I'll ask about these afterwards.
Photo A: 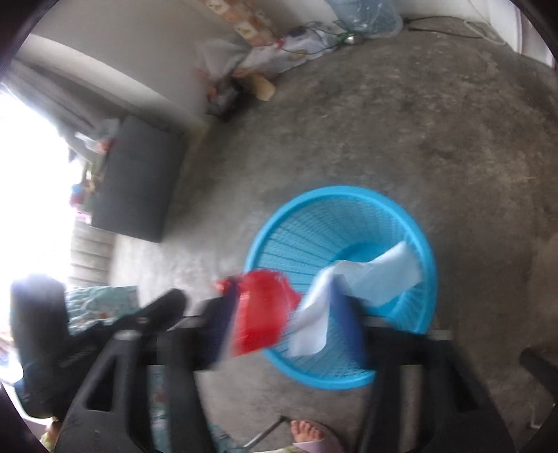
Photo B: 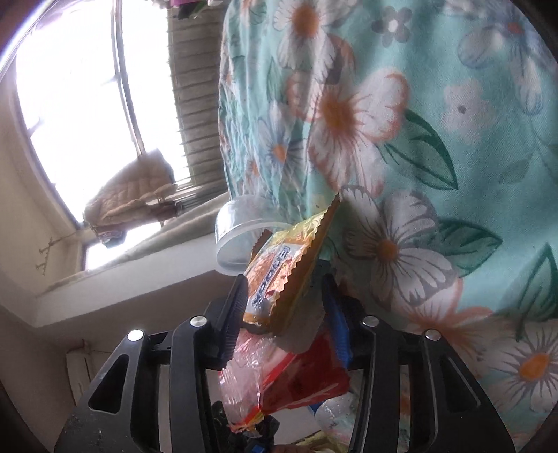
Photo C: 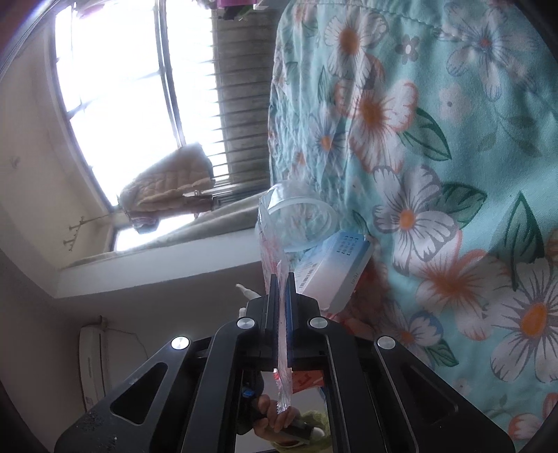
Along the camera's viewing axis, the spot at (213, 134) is 212.3 cm out.
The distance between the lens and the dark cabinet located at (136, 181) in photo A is 85.1 cm.
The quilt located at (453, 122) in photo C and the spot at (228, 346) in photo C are 11.5 cm apart.
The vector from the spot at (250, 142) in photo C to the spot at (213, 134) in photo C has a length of 44.4 cm.
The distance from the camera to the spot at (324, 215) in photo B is 9.9 cm.
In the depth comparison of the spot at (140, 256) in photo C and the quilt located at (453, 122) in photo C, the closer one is the quilt located at (453, 122) in photo C.
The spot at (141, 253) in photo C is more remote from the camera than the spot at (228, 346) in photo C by 131.8 cm.
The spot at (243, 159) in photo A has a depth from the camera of 75.4 cm.
